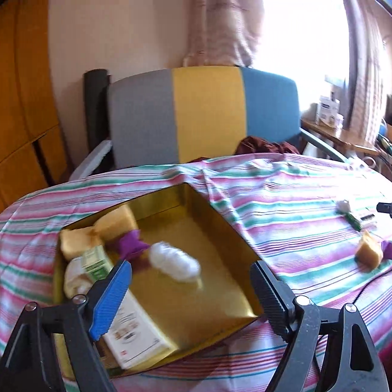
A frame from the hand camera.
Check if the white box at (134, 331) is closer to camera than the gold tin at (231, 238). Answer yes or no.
yes
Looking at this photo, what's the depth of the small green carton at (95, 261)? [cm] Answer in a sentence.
In this image, the depth of the small green carton at (95, 261) is roughly 19.4 cm.
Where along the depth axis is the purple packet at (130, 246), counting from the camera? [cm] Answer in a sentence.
The purple packet at (130, 246) sits 27.2 cm from the camera.
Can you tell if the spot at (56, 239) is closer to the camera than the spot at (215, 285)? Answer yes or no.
no
